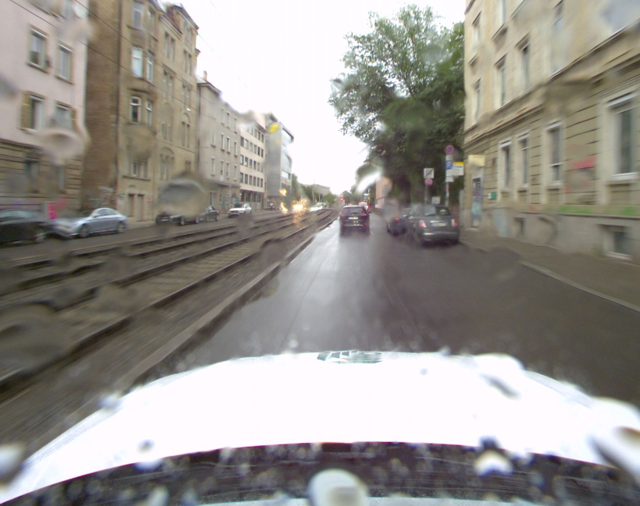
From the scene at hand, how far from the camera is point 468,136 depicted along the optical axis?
20.0 meters

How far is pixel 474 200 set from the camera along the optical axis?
19.9 metres

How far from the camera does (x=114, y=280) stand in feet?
26.5

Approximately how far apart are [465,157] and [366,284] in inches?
631

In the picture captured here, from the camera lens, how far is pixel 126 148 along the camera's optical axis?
2941 centimetres

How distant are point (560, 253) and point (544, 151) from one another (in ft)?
13.4

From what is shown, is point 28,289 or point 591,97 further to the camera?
point 591,97

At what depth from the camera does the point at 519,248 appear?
1126 centimetres

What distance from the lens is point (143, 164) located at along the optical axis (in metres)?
31.9

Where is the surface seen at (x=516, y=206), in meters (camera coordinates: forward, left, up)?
(14.44, -7.51, 1.76)

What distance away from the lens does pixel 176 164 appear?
37.1 m

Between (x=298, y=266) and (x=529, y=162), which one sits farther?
(x=529, y=162)

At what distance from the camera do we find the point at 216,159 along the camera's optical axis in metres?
47.7

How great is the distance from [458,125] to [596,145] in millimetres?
12774

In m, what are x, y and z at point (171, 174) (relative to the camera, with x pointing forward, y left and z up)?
(36.61, 13.63, 7.27)

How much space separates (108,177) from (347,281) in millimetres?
25853

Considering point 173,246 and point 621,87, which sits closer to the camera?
point 621,87

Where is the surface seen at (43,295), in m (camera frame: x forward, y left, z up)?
(6.88, 4.52, -0.64)

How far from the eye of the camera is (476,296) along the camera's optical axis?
6.25 m

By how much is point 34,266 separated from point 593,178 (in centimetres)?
1377

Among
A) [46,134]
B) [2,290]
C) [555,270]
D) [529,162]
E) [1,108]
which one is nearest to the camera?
[2,290]

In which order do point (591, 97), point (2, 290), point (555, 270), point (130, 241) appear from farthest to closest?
point (130, 241) > point (591, 97) > point (555, 270) > point (2, 290)

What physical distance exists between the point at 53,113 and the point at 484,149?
900 inches
